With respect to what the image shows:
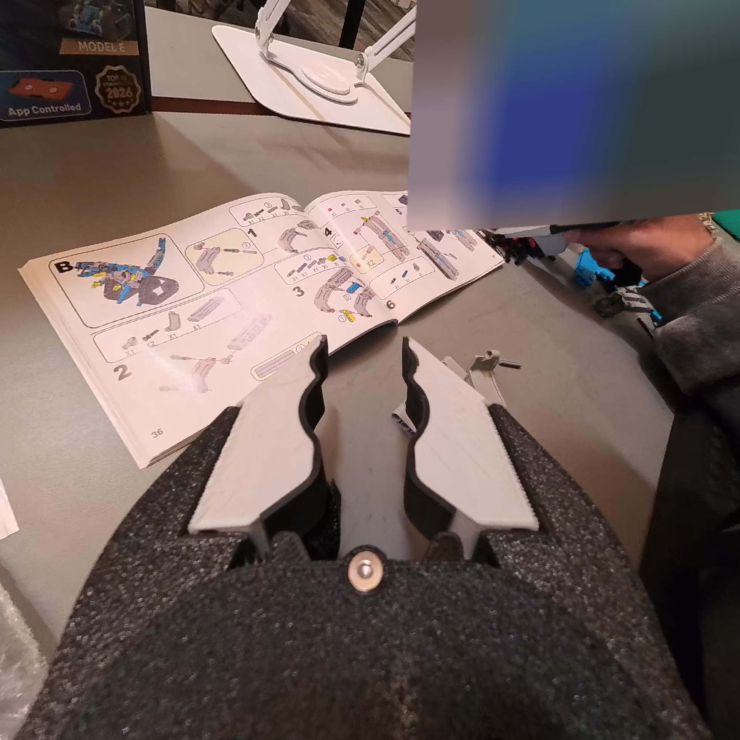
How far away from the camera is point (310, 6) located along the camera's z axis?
2433 mm

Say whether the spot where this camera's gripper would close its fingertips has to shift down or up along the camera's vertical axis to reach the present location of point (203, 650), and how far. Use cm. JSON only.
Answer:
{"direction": "down", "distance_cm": 5.3}

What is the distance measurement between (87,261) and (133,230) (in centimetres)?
3.7

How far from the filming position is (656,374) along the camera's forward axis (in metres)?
0.364

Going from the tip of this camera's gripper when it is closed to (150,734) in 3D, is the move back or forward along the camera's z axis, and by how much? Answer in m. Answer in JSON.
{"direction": "back", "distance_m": 0.116}

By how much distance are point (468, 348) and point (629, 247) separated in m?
0.212

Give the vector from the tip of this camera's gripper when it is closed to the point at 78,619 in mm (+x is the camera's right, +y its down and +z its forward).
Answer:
(-46, 54, -103)

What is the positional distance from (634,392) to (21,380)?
0.469m

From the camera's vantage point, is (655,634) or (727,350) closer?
(655,634)

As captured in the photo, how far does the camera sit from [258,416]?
0.292 feet

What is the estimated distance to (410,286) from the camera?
25.2 centimetres

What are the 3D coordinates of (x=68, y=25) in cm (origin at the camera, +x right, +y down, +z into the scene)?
(-17.7, -20.2, 18.2)

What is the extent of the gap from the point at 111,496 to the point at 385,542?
127 millimetres

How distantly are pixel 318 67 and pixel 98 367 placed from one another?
0.450 metres

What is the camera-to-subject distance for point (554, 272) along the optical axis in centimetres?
38.9

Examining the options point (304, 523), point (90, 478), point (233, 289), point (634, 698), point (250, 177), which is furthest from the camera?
point (250, 177)

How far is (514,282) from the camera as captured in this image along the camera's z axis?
34.1 centimetres

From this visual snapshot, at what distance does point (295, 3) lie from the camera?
2352mm

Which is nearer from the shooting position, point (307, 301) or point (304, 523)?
point (304, 523)

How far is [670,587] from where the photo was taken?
20.1 centimetres

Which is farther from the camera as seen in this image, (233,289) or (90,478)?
(233,289)

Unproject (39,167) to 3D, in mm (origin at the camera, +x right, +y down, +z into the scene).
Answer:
(-203, -124, 191)

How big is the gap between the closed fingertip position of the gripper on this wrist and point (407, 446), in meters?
0.079

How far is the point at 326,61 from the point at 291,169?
0.262m

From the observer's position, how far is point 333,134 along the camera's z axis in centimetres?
34.6

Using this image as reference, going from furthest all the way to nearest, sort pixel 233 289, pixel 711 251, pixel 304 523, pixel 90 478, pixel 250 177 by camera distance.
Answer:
pixel 711 251, pixel 250 177, pixel 233 289, pixel 90 478, pixel 304 523

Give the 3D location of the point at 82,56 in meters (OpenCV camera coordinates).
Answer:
(-0.181, -0.198, 0.196)
